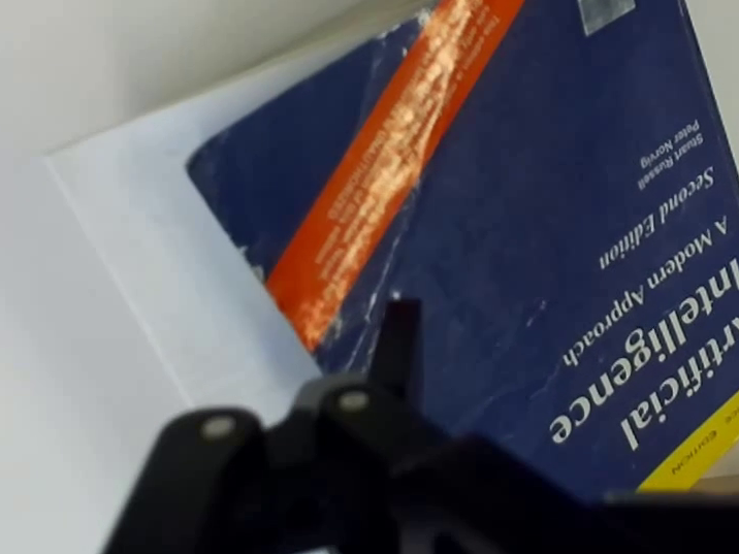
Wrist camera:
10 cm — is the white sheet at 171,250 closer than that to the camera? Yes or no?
no

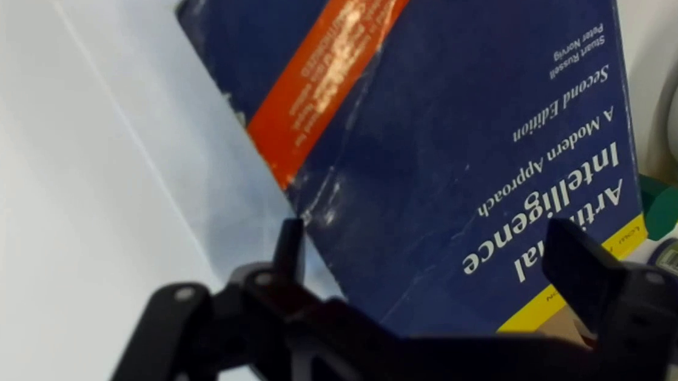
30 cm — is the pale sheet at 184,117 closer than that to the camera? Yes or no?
yes

